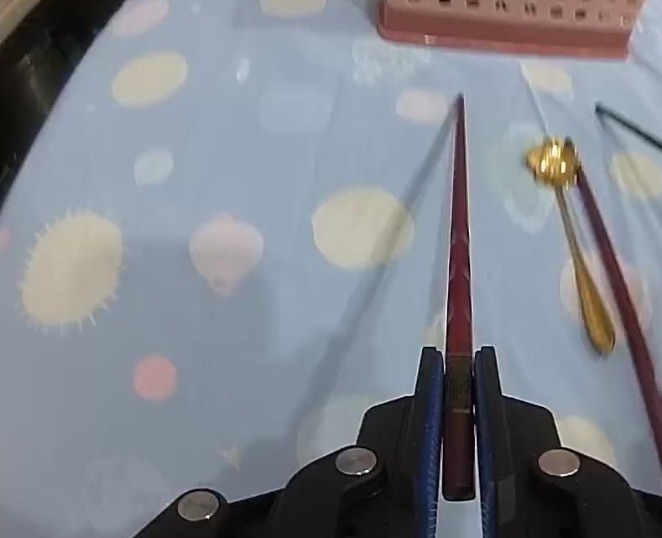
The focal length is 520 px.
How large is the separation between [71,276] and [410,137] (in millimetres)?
189

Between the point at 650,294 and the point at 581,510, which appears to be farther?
the point at 650,294

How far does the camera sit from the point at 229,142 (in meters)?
0.269

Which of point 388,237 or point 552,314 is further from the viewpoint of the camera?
point 388,237

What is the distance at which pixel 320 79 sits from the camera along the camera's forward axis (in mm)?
292

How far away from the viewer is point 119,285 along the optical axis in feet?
0.743

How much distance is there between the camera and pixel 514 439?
8.0 cm

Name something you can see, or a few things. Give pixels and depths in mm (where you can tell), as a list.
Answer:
- dark red chopstick (457,228)
- gold spoon (579,253): 221 mm

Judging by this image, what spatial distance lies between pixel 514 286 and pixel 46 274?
0.740ft

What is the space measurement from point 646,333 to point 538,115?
0.466ft

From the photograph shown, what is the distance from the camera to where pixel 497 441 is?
79mm

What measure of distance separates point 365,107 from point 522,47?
0.402 feet

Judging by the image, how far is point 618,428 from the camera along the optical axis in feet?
0.580

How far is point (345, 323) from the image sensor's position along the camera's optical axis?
0.212 metres

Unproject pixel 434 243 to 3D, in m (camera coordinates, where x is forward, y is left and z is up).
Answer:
(0.230, -0.046, 0.011)

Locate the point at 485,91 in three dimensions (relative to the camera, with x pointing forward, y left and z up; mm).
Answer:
(283, -89, 106)

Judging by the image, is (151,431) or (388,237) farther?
(388,237)

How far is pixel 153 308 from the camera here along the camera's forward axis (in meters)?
0.220
